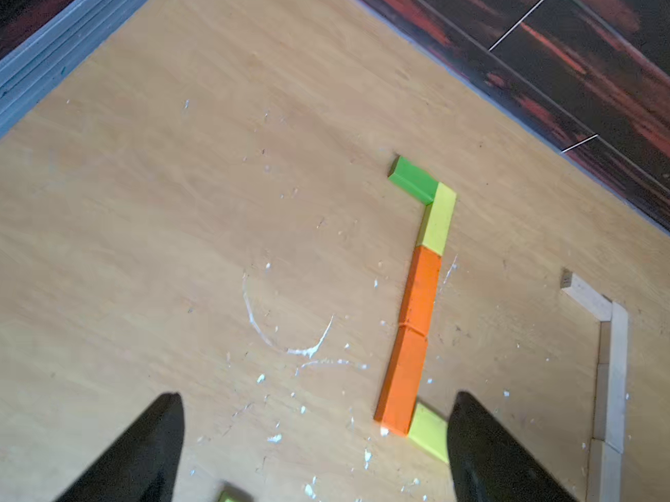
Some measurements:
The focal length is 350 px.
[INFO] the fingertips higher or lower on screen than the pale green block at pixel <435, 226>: lower
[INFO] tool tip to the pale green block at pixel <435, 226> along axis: 30.1 cm
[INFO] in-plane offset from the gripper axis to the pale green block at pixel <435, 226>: 15.2 cm to the right; 11.1 cm down
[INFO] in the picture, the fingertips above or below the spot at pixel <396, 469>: above
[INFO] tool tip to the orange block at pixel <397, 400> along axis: 15.6 cm
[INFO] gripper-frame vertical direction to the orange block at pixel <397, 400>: down
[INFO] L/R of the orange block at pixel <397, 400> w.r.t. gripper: right
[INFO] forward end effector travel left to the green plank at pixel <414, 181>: 33.3 cm
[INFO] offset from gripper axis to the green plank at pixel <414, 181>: 13.1 cm to the right; 7.0 cm down
